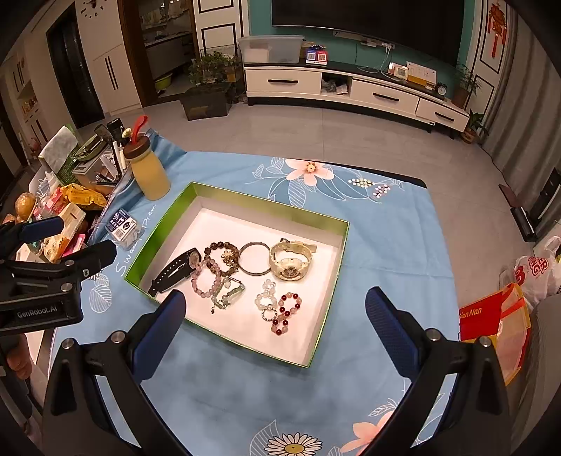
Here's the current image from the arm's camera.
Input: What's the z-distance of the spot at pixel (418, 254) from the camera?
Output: About 34.2 centimeters
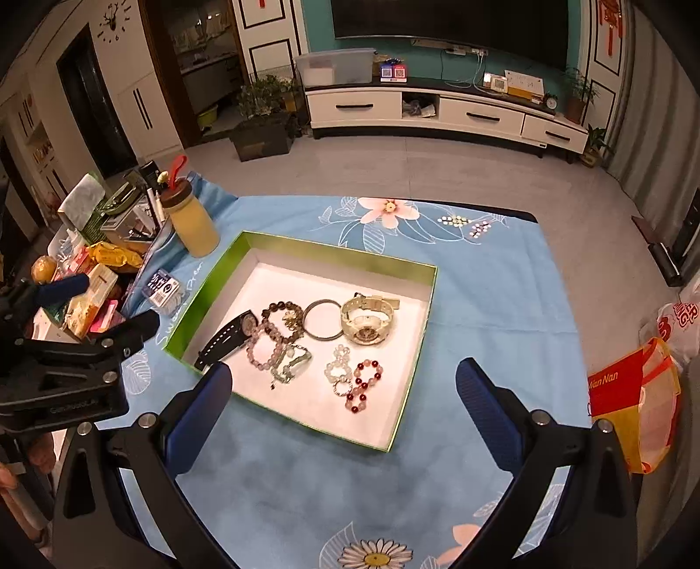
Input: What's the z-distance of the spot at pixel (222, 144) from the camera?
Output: About 194.6 centimeters
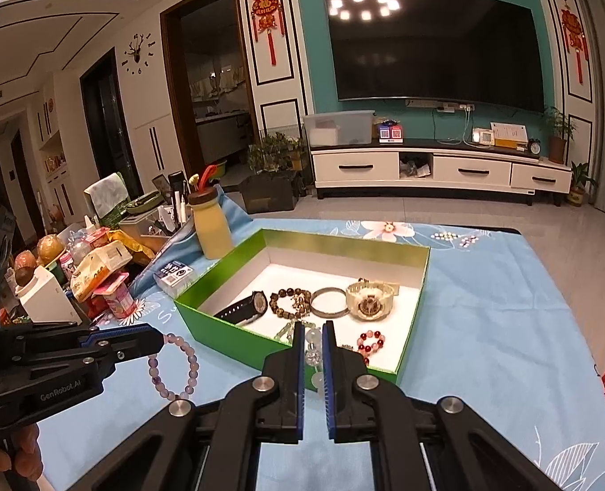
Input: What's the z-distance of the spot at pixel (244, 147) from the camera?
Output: About 381.8 centimeters
